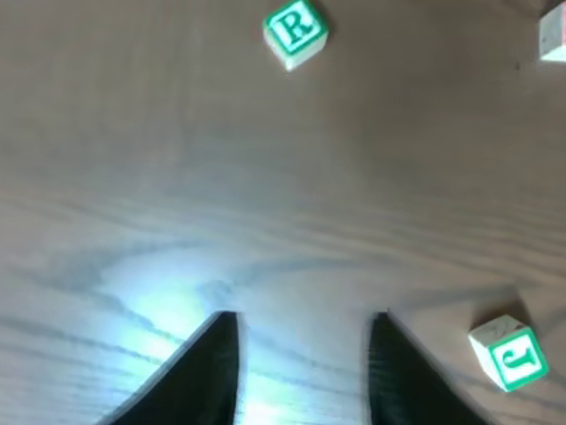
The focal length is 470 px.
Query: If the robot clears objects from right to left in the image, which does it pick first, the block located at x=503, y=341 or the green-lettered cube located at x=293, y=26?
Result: the block
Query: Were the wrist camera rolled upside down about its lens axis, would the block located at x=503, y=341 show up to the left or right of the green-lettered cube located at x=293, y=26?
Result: left
